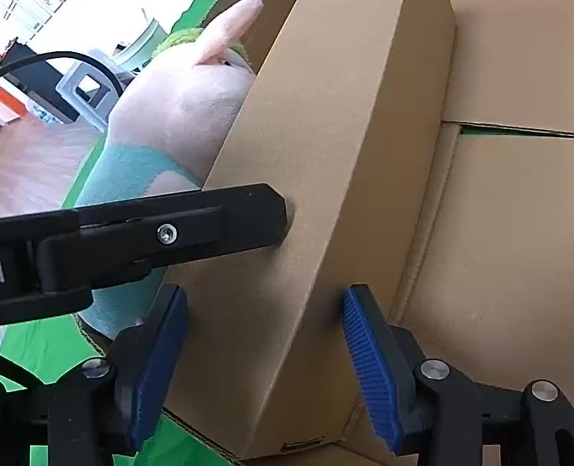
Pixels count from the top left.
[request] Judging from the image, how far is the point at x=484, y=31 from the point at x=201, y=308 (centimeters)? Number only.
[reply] 23.4
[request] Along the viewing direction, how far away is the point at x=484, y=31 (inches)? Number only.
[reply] 8.1
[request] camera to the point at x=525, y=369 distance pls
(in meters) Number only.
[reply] 0.131
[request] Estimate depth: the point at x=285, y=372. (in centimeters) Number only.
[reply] 11.2
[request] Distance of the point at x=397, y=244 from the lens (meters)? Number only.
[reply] 0.164
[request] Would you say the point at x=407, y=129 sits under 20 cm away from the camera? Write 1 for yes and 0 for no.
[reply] 1
